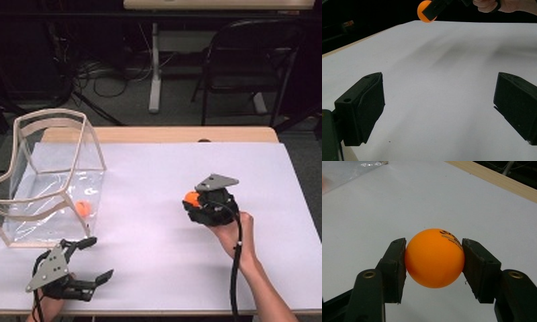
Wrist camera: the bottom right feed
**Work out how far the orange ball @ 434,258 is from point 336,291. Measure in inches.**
6.1 inches

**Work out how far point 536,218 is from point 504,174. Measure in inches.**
55.8 inches

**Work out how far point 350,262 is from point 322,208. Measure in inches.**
4.7 inches

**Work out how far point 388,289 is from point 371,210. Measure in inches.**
8.1 inches

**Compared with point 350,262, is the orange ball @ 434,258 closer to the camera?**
yes

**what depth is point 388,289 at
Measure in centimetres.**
7.2 centimetres

